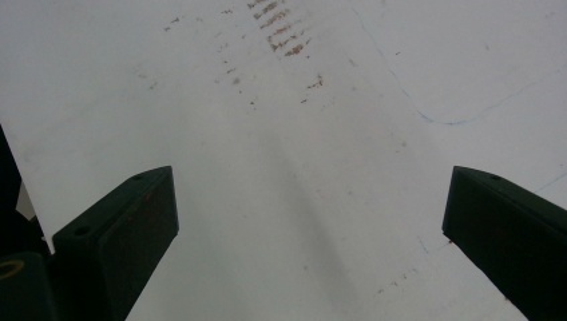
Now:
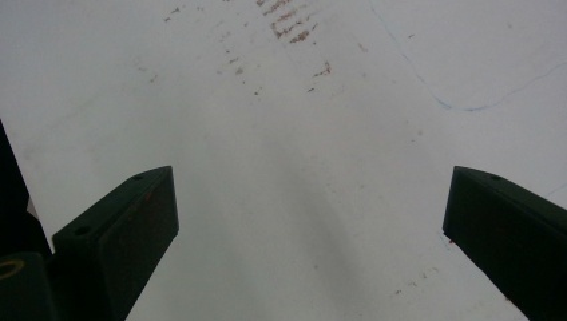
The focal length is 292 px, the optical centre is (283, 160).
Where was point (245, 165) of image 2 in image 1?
[240, 171]
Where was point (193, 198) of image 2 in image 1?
[190, 202]
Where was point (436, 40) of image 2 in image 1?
[421, 58]
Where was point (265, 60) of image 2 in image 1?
[261, 72]
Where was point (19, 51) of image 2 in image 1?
[19, 54]
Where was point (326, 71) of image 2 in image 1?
[319, 84]
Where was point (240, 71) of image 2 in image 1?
[237, 81]
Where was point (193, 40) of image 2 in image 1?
[192, 50]
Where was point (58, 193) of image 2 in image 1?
[57, 194]
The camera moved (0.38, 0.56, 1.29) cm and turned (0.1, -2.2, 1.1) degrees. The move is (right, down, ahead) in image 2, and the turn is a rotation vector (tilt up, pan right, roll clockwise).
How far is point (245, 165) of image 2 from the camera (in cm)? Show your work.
In image 1: (240, 171)
Lens distortion: small
Without the rotation = (240, 171) rotated by (-0.1, 2.2, -1.1) degrees = (252, 172)
Parallax in x = 252 − 245 = 7 px, too small to triangulate
Estimated depth ≈ 21.1 cm
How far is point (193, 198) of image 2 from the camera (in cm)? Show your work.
In image 1: (190, 202)
Lens distortion: small
Without the rotation = (190, 202) rotated by (-0.1, 2.2, -1.1) degrees = (203, 204)
Parallax in x = 203 − 193 = 10 px
Pixels from centre = 203 − 283 = -80 px
Depth = (focal length × move right − pixels from centre × move ahead) ÷ parallax = (292 × 0.38 − (-80) × 1.29) ÷ 10 = (110.96 − (-103.2)) ÷ 10 = 214.16 ÷ 10 = 21.4 cm
